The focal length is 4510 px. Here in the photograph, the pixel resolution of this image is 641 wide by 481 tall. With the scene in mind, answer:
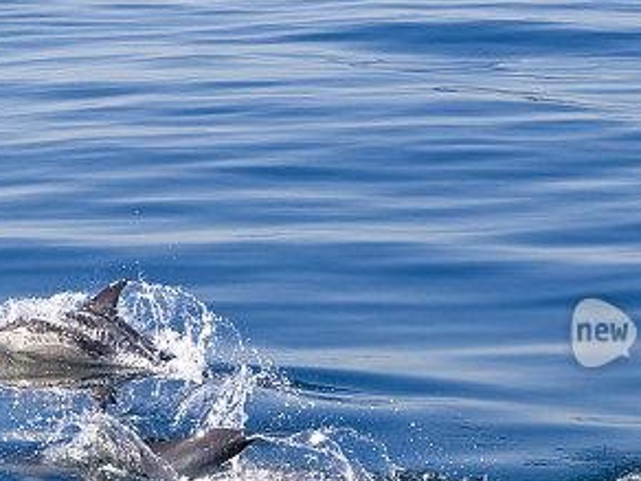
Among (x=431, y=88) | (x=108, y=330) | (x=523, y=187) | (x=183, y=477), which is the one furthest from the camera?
(x=431, y=88)

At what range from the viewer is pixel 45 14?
43165 mm

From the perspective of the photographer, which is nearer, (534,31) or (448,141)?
(448,141)

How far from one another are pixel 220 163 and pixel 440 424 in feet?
36.8

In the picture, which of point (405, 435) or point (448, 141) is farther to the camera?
point (448, 141)

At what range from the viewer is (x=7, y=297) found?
977 inches

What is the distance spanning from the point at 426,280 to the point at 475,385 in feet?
12.8

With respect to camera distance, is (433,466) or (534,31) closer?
(433,466)

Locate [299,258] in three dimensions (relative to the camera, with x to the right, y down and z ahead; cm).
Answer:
(-12, 10, 2627)

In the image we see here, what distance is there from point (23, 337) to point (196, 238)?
462 cm

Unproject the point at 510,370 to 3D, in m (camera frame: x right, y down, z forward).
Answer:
(0.93, 0.63, 22.06)

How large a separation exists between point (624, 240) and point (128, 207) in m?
3.55

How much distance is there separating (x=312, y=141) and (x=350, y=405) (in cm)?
1190

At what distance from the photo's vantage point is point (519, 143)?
32.4m

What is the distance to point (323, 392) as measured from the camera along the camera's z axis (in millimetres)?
21102

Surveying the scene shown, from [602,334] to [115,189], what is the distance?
23.1 ft

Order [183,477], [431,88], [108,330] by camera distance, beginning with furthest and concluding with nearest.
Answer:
[431,88] → [108,330] → [183,477]

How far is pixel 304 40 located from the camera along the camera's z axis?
40624mm

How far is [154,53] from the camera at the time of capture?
39608 millimetres

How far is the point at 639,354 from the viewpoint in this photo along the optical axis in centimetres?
2263

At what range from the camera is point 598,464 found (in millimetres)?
19038

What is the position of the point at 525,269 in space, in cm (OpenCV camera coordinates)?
(117, 16, 2578)

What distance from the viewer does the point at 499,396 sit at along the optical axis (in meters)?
21.1
